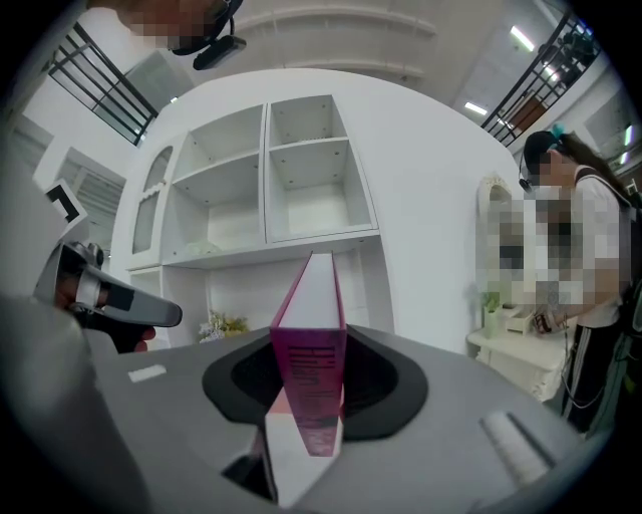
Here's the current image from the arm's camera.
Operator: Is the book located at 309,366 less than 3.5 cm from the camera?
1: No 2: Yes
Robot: 1
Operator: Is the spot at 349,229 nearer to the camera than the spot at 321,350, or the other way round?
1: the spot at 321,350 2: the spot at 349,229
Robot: 1
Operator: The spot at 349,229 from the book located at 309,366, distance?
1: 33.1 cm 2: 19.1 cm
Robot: 1
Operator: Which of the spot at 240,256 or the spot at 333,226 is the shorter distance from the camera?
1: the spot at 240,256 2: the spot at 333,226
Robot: 1
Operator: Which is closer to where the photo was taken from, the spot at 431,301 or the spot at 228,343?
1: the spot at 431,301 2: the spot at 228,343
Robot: 2
